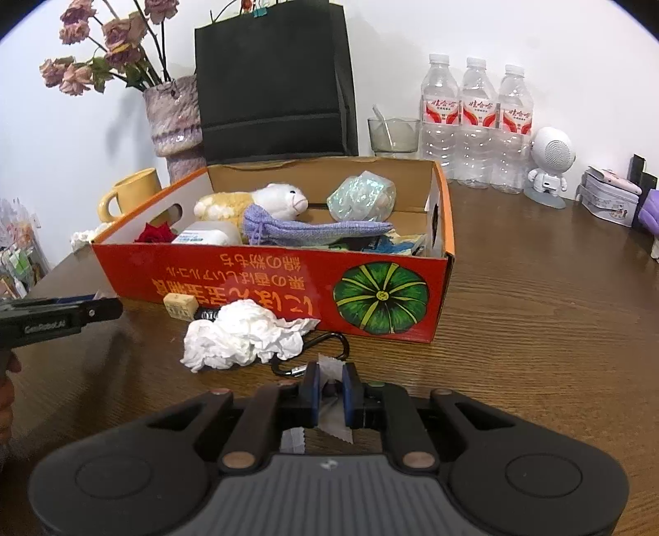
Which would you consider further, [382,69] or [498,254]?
[382,69]

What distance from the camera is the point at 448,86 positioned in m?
0.371

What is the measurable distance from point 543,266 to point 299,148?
1.237 ft

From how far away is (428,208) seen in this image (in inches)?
13.97

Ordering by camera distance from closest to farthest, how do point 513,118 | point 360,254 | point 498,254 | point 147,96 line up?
point 360,254, point 498,254, point 513,118, point 147,96

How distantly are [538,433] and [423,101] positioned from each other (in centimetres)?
49.3

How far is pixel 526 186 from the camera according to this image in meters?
0.439

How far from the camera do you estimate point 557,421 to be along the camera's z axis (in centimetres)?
14.3

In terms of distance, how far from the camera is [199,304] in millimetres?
243

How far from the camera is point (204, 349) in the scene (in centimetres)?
19.0

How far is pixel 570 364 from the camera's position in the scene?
0.570 ft

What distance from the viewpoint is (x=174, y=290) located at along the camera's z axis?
241 millimetres

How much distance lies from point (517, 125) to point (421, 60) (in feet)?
0.635

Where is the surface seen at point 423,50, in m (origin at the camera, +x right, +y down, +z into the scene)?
(0.154, -0.410, 0.373)

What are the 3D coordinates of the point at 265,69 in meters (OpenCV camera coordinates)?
(-0.101, -0.346, 0.367)

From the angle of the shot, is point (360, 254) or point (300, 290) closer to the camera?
point (360, 254)

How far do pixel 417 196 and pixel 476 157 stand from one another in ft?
0.604

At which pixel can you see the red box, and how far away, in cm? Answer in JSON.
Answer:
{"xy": [264, 289], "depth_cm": 20.9}
